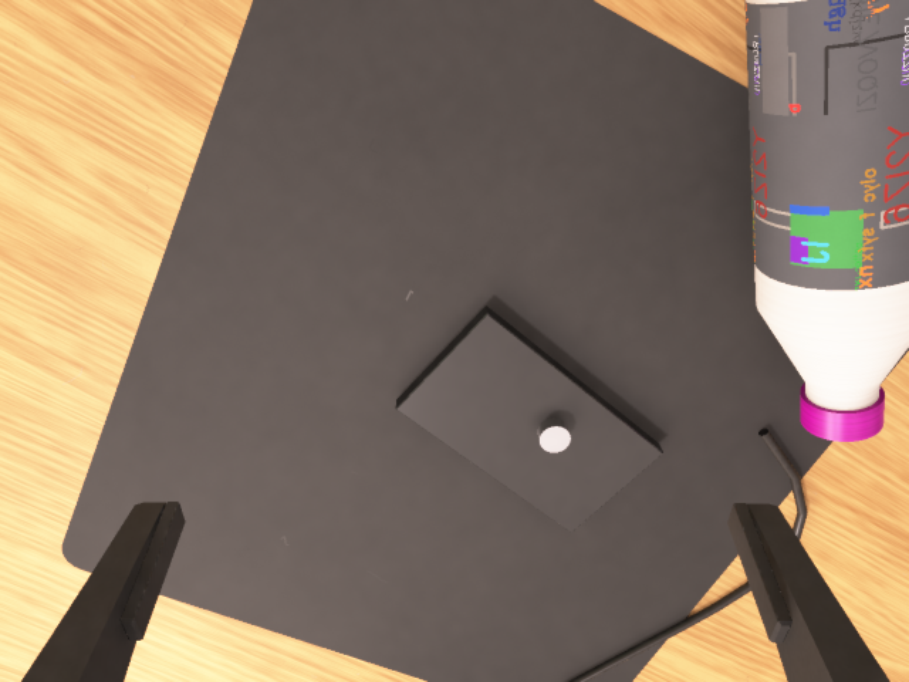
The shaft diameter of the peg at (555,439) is 1.3 cm.
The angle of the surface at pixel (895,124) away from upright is 88 degrees.
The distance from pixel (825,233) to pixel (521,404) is 13.5 cm.
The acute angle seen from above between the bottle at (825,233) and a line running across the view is 78 degrees.
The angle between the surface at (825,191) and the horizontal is 36 degrees.
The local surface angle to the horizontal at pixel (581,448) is 0 degrees.
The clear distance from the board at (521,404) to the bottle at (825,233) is 5.8 cm.
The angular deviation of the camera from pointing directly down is 26 degrees.
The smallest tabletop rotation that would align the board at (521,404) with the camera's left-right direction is 41 degrees.
